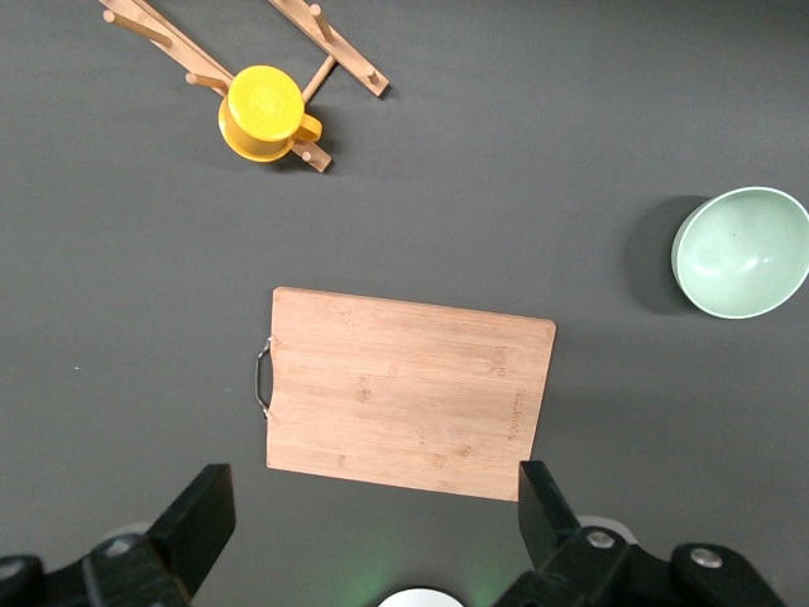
Input: How far is it, along the gripper's heading, from the fingertips to the cutting board at [406, 391]?
Output: 43 cm
Input: Is the closest approach of the TCP's axis to the cutting board at [406, 391] within 5 cm? (Y/N)
Output: N
